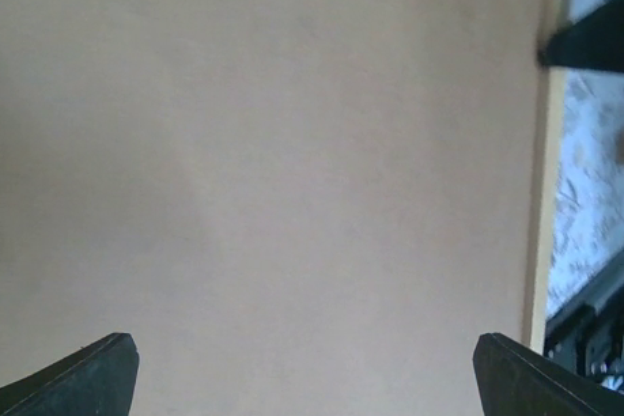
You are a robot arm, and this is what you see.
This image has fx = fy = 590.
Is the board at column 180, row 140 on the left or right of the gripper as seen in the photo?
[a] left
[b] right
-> [a]
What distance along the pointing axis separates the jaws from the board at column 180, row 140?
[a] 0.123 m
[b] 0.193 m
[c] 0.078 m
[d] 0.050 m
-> [c]
